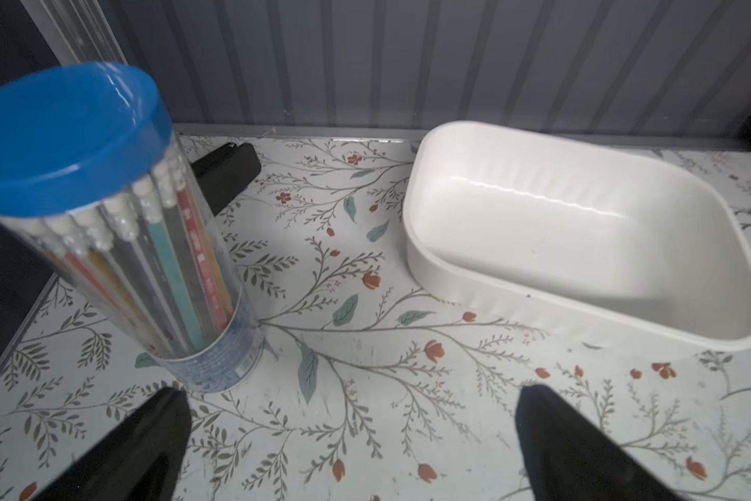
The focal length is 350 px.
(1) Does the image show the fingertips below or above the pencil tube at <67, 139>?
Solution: Below
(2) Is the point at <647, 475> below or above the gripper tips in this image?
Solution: Below
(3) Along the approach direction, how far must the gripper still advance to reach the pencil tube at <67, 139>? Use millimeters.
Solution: Approx. 47 millimeters
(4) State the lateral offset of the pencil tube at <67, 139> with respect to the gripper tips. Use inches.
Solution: Left by 3.6 inches
